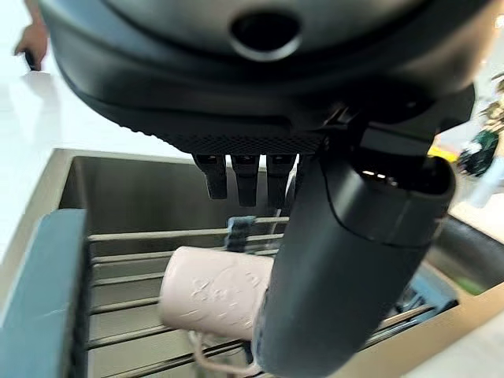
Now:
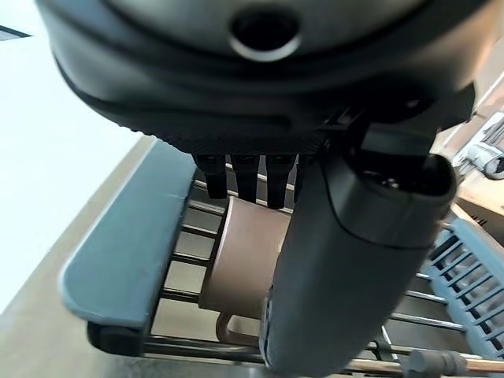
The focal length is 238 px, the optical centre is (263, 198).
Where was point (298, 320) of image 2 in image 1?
on the gripper
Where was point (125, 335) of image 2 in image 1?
out of view
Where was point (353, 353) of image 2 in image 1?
on the gripper
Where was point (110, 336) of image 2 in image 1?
out of view
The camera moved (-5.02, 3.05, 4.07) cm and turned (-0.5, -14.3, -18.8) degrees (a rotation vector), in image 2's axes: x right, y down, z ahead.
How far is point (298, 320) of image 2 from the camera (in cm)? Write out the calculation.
Match in image 1: it moves with the camera, so can't triangulate
Depth ≈ 7.8 cm
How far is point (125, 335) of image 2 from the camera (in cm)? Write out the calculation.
Match in image 1: out of view, so can't triangulate
Depth ≈ 6.8 cm
